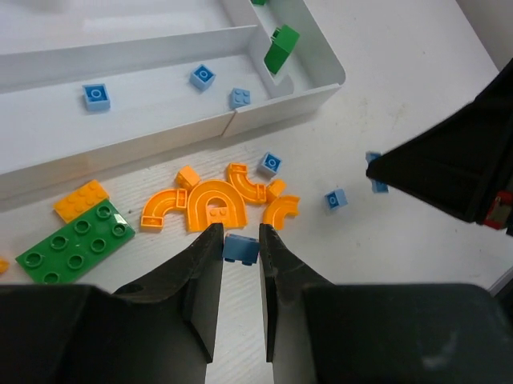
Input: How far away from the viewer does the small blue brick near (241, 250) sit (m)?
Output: 0.142m.
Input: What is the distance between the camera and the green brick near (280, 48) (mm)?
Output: 294mm.
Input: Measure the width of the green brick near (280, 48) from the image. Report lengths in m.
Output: 0.020m.
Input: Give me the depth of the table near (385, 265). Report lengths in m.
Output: 0.308m.
